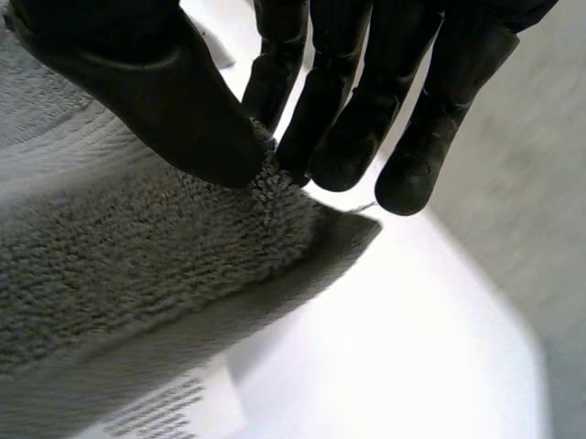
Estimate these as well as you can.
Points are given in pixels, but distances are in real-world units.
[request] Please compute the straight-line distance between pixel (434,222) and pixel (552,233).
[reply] 165 mm
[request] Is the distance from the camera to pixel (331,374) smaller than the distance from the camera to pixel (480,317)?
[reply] Yes
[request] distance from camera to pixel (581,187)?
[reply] 496 mm
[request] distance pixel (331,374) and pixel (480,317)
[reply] 323 mm
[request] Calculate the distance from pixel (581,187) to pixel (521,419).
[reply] 321 mm
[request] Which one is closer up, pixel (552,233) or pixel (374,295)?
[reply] Pixel (374,295)
